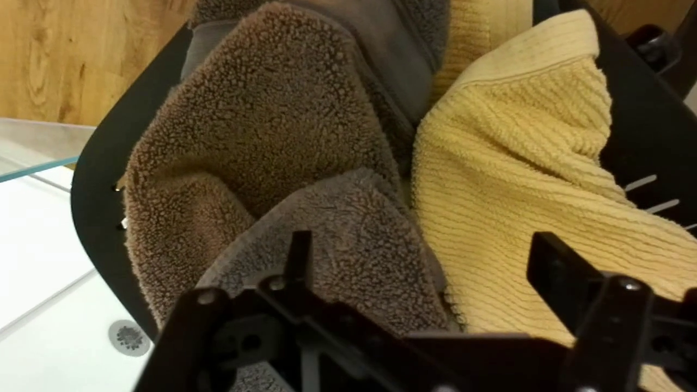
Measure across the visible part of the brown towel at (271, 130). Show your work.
Actual size ≈ 15.3 cm
Edges: (127, 215), (360, 79)
Size in pixels = √((360 - 127)² + (215 - 79)²) = 270 px
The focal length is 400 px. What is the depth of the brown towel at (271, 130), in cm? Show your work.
Distance = focal length × actual size / size in pixels = 400 × 15.3 / 270 = 22.7 cm
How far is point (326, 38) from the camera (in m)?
0.199
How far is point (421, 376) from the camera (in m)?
0.073
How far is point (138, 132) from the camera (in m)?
0.308
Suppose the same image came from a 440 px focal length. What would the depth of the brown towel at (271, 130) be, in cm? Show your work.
Distance = focal length × actual size / size in pixels = 440 × 15.3 / 270 = 24.9 cm
